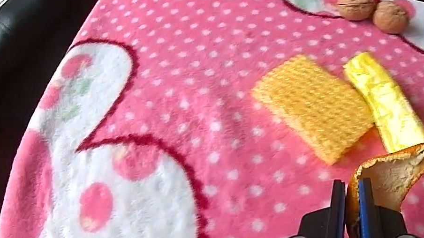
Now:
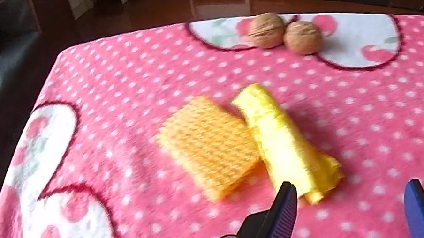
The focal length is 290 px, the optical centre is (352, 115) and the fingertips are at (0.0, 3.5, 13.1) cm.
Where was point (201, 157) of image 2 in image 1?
[312, 117]
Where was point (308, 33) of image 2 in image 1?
[399, 14]
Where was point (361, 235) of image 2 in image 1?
out of view
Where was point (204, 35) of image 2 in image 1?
out of view
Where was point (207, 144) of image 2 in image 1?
[317, 104]
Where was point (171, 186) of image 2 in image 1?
[272, 145]
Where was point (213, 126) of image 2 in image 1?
[321, 87]
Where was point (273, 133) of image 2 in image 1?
[391, 102]
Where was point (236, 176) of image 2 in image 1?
[352, 140]
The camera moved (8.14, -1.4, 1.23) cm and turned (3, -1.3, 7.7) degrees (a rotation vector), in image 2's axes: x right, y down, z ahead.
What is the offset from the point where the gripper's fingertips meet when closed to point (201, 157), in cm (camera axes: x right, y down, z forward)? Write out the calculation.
Match in image 1: (312, 117)
Lens distortion: too large to triangulate
Depth ≈ 17.5 cm
Right of the camera ≈ -10.2 cm
Down from the camera ≈ 2.8 cm
From the fingertips = (right, down, depth) − fingertips = (-10.2, 2.8, 17.5) − (0.0, 3.5, 13.1) = (-10.2, -0.7, 4.4) cm
Is that point where the fingertips would close? no
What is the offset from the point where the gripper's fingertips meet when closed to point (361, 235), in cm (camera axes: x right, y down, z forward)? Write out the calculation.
Match in image 1: out of view, so can't triangulate
Depth ≈ 16.9 cm
Right of the camera ≈ 0.5 cm
Down from the camera ≈ 7.4 cm
From the fingertips = (right, down, depth) − fingertips = (0.5, 7.4, 16.9) − (0.0, 3.5, 13.1) = (0.5, 3.9, 3.8) cm
Is that point where the fingertips would close? no
